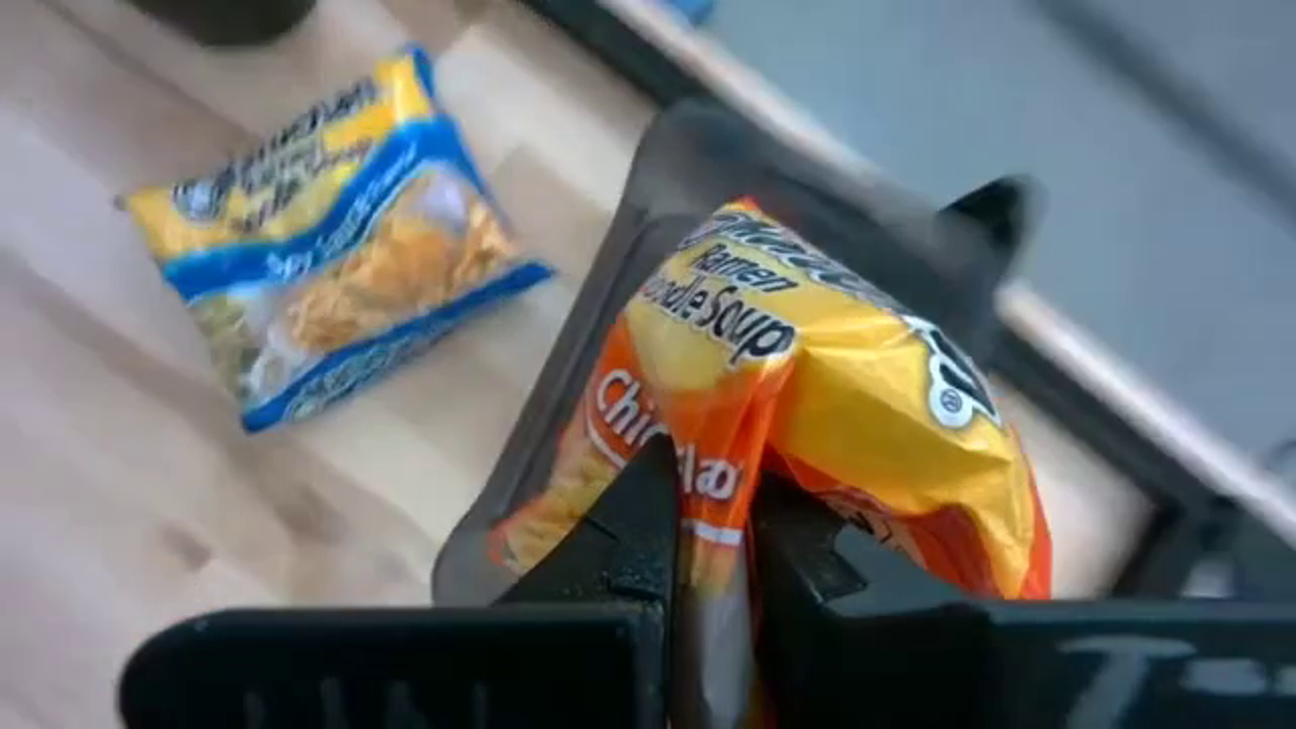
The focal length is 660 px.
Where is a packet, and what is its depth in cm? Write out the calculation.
Pixel: (331, 250)
Endpoints: (195, 318), (473, 168)
Size in the image = sqrt((473 - 195)^2 + (318 - 168)^2) = 316 px
Actual size: about 12.6 cm
Distance = focal length * actual size / size in the image = 660 * 12.6 / 316 = 26.3 cm
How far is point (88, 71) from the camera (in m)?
0.290
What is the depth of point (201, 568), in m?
0.270
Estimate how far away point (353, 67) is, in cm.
30.1
